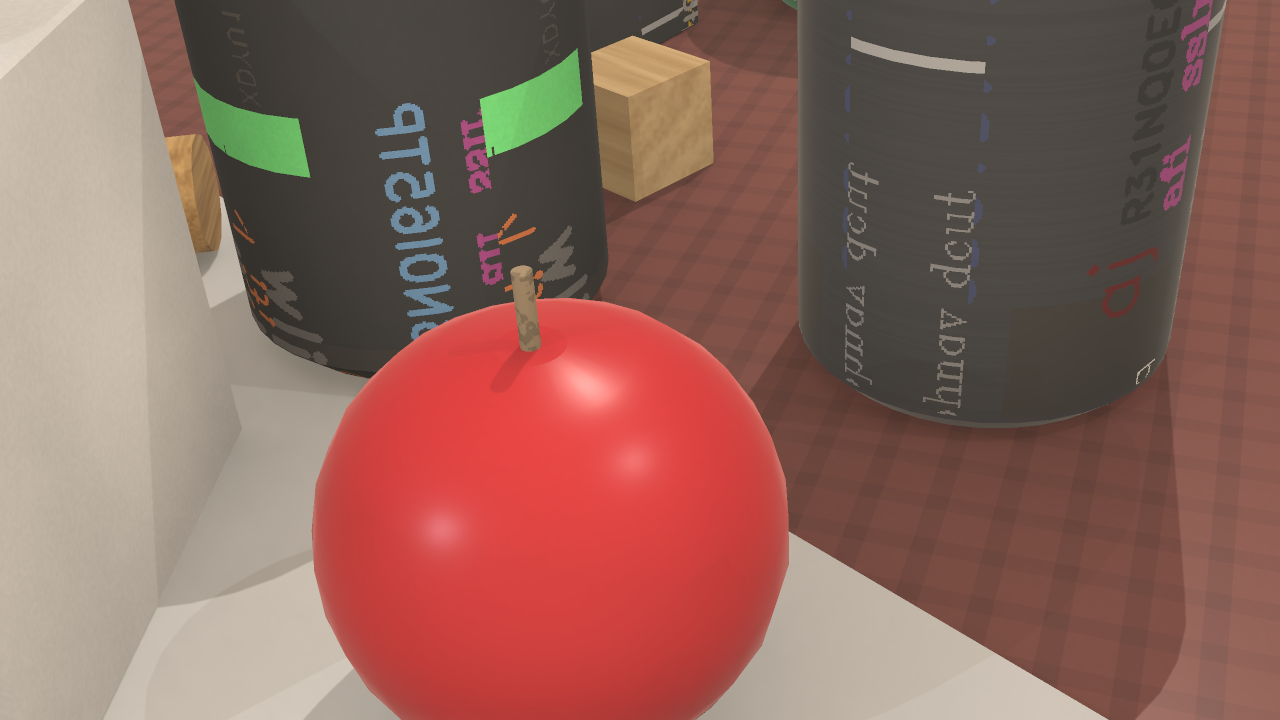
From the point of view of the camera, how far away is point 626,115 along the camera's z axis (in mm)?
311

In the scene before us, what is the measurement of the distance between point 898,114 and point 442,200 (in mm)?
76

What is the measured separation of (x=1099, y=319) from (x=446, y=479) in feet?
0.392

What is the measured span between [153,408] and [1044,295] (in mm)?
137

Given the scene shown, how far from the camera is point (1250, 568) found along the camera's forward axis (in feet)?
0.701

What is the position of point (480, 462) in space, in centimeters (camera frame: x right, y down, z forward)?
(-1.7, 1.1, 16.0)

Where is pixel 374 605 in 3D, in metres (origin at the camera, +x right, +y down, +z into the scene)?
(-0.030, 0.028, 0.164)

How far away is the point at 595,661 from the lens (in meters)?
0.160

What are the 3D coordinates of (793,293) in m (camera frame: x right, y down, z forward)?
(0.030, -0.013, 0.285)

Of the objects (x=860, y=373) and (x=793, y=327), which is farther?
(x=793, y=327)

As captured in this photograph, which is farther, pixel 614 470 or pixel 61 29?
pixel 61 29

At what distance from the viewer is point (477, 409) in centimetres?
16.4

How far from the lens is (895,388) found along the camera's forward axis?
0.798 feet

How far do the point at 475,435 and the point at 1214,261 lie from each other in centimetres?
18.2

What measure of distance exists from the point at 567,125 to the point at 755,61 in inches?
5.66

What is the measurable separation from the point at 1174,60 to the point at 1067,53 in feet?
0.062

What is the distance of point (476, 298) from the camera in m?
0.253

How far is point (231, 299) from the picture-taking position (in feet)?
0.968

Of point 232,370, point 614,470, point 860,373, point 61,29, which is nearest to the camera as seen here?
point 614,470

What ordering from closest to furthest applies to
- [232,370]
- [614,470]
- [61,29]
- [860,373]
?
[614,470] → [61,29] → [860,373] → [232,370]

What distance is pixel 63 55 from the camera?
0.192 metres

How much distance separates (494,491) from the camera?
158 millimetres
